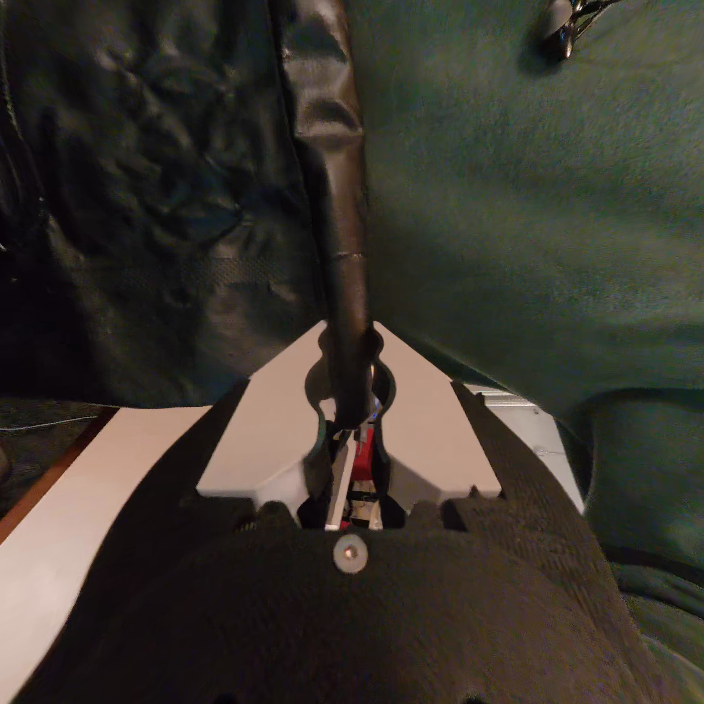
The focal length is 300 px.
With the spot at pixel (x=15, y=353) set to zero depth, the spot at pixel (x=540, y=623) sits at -10 centimeters.
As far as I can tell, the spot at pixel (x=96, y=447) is 34 centimeters from the camera.
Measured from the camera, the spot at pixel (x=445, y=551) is 5 centimeters away.
